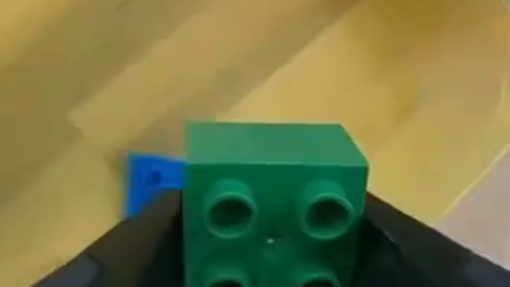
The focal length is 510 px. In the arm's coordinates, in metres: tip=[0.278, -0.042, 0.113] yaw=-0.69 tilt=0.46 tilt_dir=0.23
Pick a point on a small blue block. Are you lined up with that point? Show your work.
Small blue block: pixel (155, 170)
Where the gripper would land: (265, 214)
Offset right in the image ≈ -0.007 m
Offset up in the image ≈ 0.002 m
Image right, in the arm's axes = (cos(yaw), sin(yaw)) = (cos(-0.69), sin(-0.69)) = (0.771, -0.637)
Image up, in the arm's axes = (-sin(yaw), cos(yaw)) = (0.637, 0.771)
Move = offset right · image right + offset up · image up = -0.007 · (0.771, -0.637) + 0.002 · (0.637, 0.771) = (-0.004, 0.006) m
Goal = tip + move = (0.278, -0.042) + (-0.004, 0.006) = (0.274, -0.036) m
Distance to move = √((-0.004)² + 0.006²) = 0.007 m
Lined up (within 0.02 m)? 0.007 < 0.02, so yes
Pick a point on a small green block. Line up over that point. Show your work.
Small green block: pixel (276, 176)
Where the gripper would land: (265, 214)
Offset right in the image ≈ -0.006 m (measured parallel to the ground, though from here the point appears right of the landing spot)
Offset up in the image ≈ 0.011 m
Image right, in the arm's axes = (cos(yaw), sin(yaw)) = (cos(-0.69), sin(-0.69)) = (0.771, -0.637)
Image up, in the arm's axes = (-sin(yaw), cos(yaw)) = (0.637, 0.771)
Move = offset right · image right + offset up · image up = -0.006 · (0.771, -0.637) + 0.011 · (0.637, 0.771) = (0.002, 0.012) m
Goal = tip + move = (0.278, -0.042) + (0.002, 0.012) = (0.280, -0.030) m
Distance to move = √(0.002² + 0.012²) = 0.012 m
Lined up to begin with (within 0.02 m)? 0.012 < 0.02, so yes
